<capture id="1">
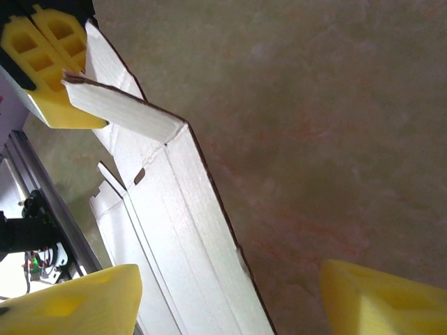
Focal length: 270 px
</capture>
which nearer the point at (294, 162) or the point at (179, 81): The point at (294, 162)
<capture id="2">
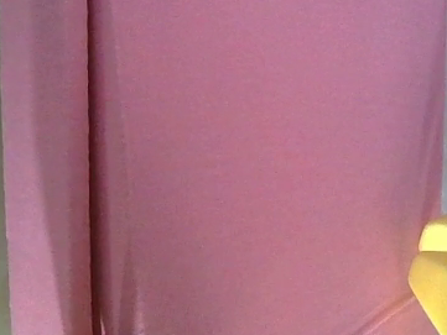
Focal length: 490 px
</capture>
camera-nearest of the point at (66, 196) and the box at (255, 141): The point at (66, 196)
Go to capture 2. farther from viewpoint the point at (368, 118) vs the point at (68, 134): The point at (368, 118)
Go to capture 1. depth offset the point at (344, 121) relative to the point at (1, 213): -196mm
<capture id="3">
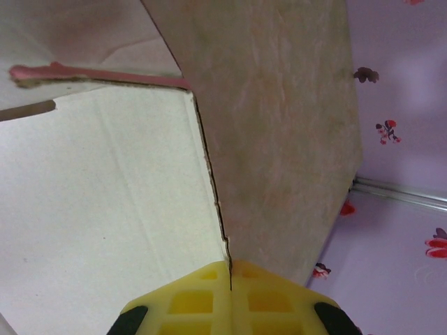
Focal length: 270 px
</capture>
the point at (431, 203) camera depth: 606mm
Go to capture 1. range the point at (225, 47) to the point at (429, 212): 289mm
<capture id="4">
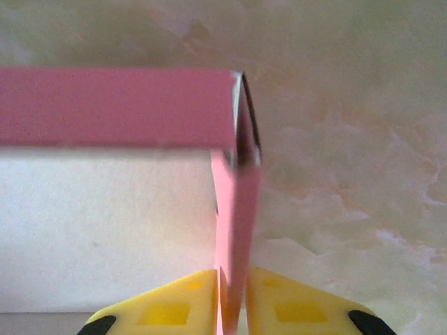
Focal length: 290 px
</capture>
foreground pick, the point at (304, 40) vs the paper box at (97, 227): The point at (304, 40)
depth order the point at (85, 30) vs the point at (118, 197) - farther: The point at (118, 197)
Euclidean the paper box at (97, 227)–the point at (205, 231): 46mm
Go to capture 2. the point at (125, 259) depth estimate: 96mm
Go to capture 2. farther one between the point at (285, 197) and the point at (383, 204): The point at (383, 204)
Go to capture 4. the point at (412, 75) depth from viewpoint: 101mm
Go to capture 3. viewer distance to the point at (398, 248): 583mm
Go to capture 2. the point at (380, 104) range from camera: 184mm
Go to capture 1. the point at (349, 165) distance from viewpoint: 260mm
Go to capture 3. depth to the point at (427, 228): 583mm
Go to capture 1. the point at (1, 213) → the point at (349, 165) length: 550mm
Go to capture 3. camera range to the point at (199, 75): 227mm
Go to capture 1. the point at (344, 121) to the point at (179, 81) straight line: 234mm
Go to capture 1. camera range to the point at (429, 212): 224mm
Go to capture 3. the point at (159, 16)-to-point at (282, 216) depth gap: 201mm
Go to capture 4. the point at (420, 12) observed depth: 93mm
